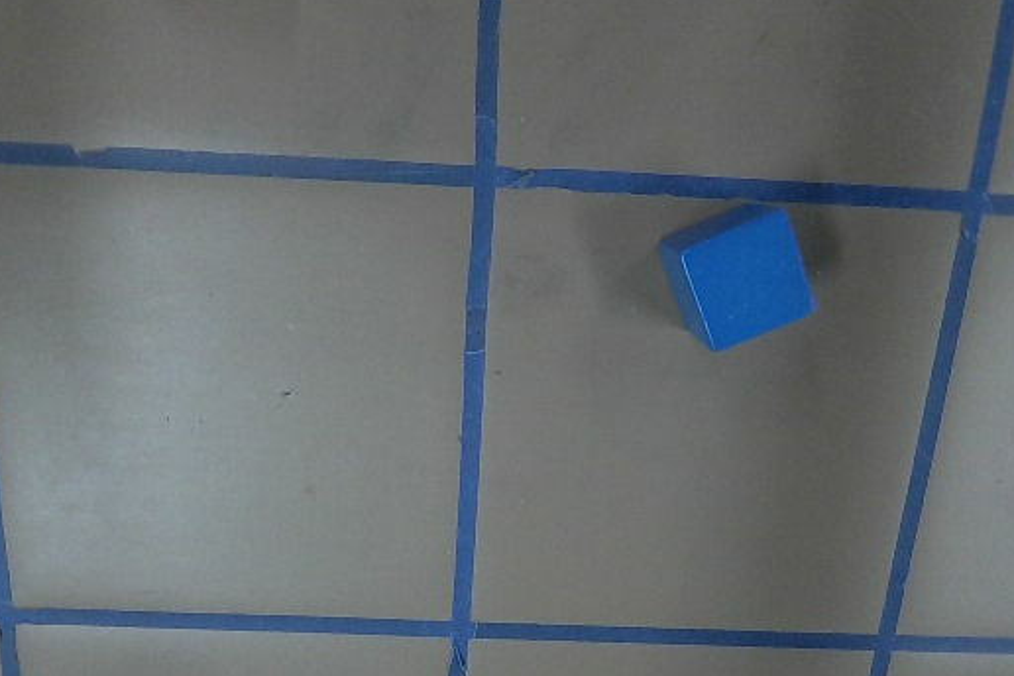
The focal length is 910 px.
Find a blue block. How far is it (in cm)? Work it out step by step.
Location: (735, 266)
Endpoints: (716, 217), (761, 333)
Span in pixels = √((761 − 716)² + (333 − 217)²) = 124 px
True span ≈ 5.7 cm
Distance = focal length × true span / span in pixels = 910 × 5.7 / 124 = 41.8 cm
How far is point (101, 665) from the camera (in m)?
0.499
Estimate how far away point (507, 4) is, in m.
0.407
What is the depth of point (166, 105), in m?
0.415
